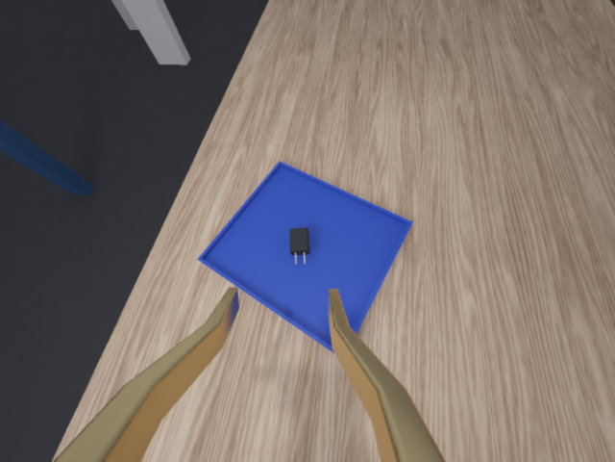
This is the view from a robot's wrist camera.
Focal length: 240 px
How far left/right must the TCP travel to sit in line with the tray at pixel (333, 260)? Right 5.3 centimetres
For alignment with the spot at pixel (306, 174), how should the TCP move across and up or down in its own frame? Right 1.0 centimetres; up 3.0 centimetres
How far off is the spot at pixel (564, 452) from the fingertips in each gripper direction? Right 28.6 centimetres; down 22.6 centimetres; forward 4.9 centimetres
How much more must the gripper move forward for its fingers to be level with the spot at pixel (306, 174)? Approximately 32.5 centimetres
How far do I shift left or right to line up with the spot at pixel (244, 351)? Left 7.1 centimetres
